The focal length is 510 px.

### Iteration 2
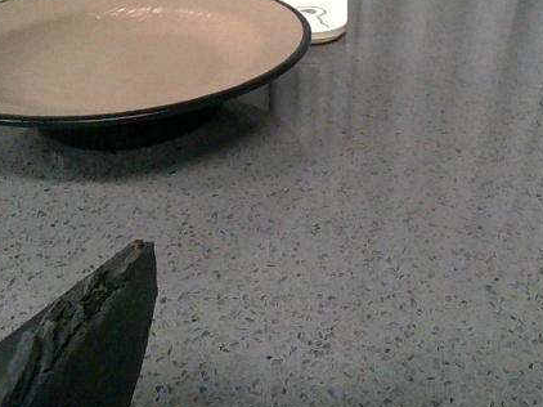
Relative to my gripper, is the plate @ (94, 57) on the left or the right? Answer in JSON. {"answer": "left"}

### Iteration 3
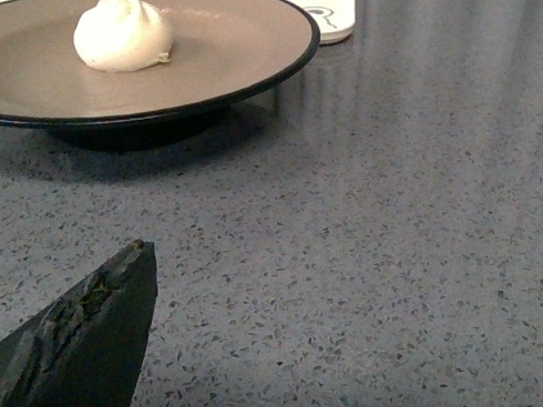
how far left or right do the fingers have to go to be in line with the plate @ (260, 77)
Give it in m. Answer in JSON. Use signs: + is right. {"right_m": -0.033}
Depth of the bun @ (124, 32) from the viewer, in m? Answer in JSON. {"answer_m": 0.289}
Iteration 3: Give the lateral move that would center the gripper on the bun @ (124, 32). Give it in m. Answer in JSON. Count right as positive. {"right_m": -0.115}
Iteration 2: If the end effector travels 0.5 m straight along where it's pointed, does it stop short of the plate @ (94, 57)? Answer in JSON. {"answer": false}
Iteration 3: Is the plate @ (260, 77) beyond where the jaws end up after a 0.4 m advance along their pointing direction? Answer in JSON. {"answer": false}
